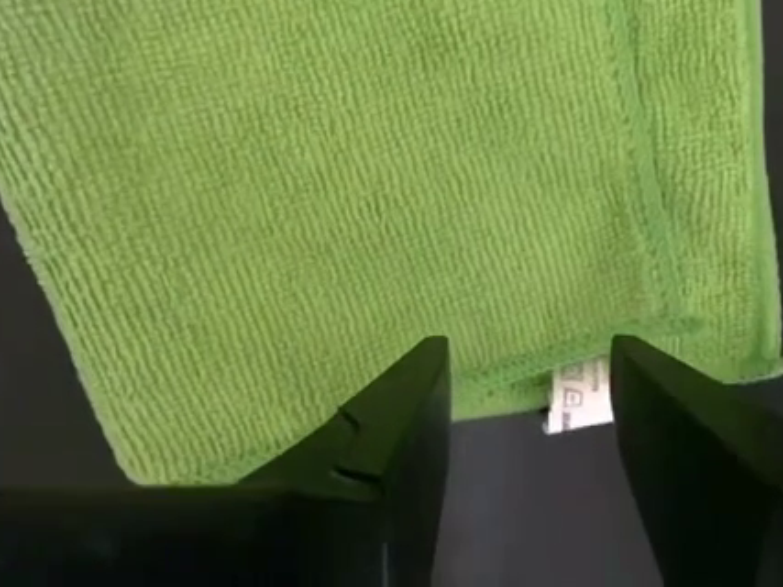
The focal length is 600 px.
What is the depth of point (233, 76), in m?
0.12
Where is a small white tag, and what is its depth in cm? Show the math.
Location: (574, 406)
Endpoints: (574, 365), (578, 428)
Apparent span = √((578 - 574)² + (428 - 365)²) = 63 px
Physical span ≈ 1.6 cm
Distance from the camera = focal length × physical span / apparent span = 600 × 1.6 / 63 = 15.2 cm
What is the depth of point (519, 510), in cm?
15.5
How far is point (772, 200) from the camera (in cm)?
14.5
